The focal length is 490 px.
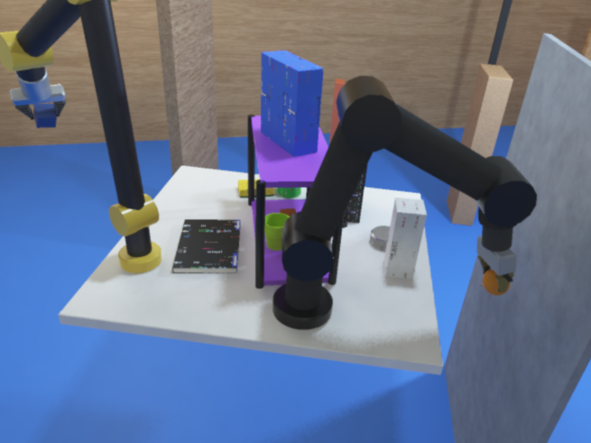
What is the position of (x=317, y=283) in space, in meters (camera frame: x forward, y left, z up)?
(1.046, -0.046, -0.133)

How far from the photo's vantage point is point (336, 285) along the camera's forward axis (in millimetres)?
1206

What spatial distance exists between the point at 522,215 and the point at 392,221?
13.51 inches

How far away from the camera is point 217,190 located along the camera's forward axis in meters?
1.584

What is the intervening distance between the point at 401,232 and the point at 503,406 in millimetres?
580

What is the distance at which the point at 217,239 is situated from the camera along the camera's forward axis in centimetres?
132.5

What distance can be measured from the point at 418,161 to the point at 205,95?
1.803 meters

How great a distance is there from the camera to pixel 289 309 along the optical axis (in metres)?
1.076

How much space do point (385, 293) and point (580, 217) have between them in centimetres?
46.0

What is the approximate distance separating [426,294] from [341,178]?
0.453m

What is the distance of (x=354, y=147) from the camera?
2.802 feet

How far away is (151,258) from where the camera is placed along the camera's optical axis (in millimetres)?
1210

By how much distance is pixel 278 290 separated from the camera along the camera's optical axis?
1.128 m

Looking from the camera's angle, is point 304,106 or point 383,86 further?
point 304,106

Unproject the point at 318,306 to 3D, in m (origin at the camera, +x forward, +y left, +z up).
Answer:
(1.087, -0.050, -0.188)

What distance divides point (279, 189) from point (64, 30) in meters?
0.743

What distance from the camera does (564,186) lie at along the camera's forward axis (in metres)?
1.085

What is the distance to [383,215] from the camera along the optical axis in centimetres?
150.5

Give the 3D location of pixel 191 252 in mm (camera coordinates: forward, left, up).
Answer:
(1272, 264, -78)
